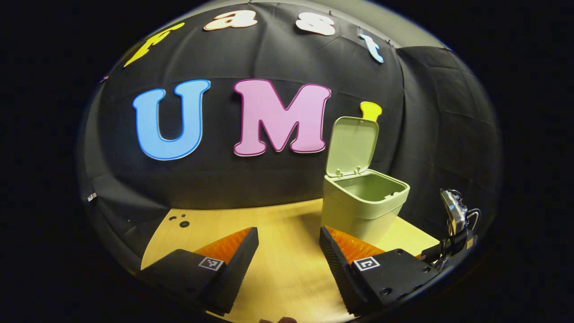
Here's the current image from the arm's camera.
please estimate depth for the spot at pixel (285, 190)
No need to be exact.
around 24 in

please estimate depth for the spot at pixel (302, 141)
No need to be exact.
around 21 in

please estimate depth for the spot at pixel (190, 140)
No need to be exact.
around 16 in

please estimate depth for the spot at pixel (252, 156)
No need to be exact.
around 20 in

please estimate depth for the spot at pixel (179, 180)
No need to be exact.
around 18 in

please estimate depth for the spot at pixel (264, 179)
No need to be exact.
around 22 in

